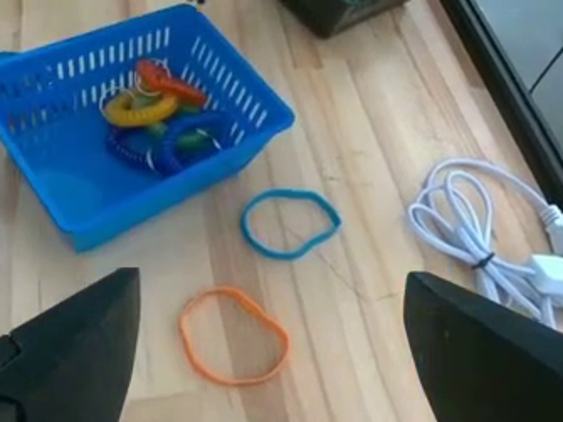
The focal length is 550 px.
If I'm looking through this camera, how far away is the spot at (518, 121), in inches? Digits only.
18.6
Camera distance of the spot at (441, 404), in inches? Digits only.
3.7
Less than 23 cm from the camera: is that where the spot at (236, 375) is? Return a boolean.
False
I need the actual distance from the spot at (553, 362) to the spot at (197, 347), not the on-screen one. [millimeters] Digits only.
245
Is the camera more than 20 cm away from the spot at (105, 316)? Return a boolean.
False
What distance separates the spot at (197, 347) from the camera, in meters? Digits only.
0.296
